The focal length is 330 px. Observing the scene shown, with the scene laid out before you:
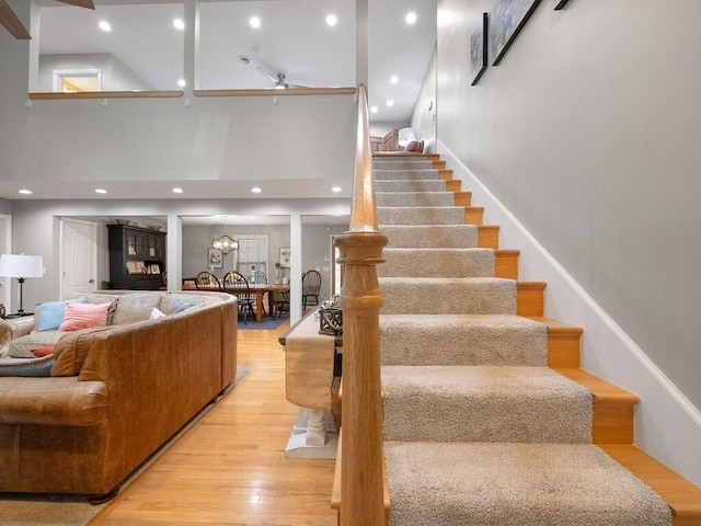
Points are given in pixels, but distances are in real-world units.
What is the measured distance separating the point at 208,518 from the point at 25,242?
6515 millimetres

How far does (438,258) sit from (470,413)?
102 centimetres

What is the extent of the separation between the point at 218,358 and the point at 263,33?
4761 mm

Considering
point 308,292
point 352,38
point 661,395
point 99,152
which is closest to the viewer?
point 661,395

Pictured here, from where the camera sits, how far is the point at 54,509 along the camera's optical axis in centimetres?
163

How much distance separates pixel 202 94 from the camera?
394cm

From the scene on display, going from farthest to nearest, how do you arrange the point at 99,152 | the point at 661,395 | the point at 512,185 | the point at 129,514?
the point at 99,152 → the point at 512,185 → the point at 129,514 → the point at 661,395

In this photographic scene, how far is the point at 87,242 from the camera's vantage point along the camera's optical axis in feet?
22.0

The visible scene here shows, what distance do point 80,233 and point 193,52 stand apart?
465 centimetres

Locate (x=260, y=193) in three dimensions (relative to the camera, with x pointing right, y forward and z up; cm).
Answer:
(-142, 525, 109)

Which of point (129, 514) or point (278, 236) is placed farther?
point (278, 236)

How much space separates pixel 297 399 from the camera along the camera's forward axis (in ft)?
6.46

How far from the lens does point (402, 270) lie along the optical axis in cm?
201

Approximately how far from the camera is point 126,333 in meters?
1.81

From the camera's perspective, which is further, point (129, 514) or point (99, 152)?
point (99, 152)

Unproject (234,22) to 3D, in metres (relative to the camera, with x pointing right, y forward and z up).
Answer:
(-1.65, 4.77, 3.43)

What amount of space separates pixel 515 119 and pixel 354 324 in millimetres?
2112

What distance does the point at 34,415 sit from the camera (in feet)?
5.17

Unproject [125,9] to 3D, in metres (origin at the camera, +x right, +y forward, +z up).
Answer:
(-3.02, 4.48, 3.40)

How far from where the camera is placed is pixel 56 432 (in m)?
1.64

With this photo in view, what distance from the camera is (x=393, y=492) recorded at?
923 mm

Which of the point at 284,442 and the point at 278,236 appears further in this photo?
the point at 278,236

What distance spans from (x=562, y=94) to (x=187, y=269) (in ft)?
34.2
